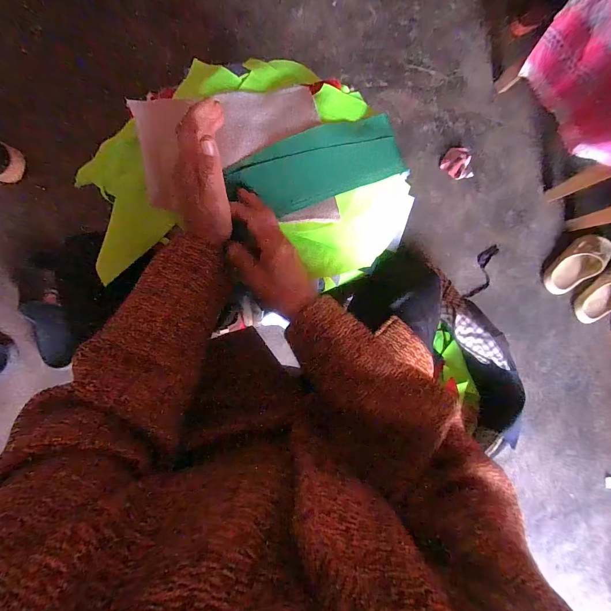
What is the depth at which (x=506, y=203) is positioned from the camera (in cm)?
91.9

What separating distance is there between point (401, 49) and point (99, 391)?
1.10 metres

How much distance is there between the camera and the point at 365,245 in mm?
429

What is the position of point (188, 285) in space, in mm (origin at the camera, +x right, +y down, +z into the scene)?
(-116, -20, 324)

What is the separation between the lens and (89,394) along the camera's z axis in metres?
0.26

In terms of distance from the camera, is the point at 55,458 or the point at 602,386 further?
the point at 602,386

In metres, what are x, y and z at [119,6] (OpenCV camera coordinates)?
(-0.408, -0.654, 0.715)

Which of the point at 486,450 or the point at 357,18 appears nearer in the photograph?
the point at 486,450

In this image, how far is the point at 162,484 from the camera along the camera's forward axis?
0.24 m

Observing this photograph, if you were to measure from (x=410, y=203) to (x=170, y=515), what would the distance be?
0.45 meters

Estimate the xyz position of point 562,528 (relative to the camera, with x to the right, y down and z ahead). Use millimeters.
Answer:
(680, 589, 864)

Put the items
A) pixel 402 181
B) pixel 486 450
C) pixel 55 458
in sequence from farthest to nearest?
pixel 486 450
pixel 402 181
pixel 55 458

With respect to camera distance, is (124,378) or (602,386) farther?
(602,386)

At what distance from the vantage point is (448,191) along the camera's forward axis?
35.04 inches

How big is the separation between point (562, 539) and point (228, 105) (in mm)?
1244

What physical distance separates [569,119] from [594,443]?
2.739ft

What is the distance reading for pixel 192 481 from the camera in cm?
25.9

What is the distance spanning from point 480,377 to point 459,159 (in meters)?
0.57

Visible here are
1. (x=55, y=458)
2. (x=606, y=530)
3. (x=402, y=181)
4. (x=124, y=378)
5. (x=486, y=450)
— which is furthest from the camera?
(x=606, y=530)

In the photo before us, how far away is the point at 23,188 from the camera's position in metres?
0.80

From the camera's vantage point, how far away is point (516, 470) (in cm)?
85.1

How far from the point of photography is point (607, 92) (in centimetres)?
67.4

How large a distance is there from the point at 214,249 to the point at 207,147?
95 millimetres
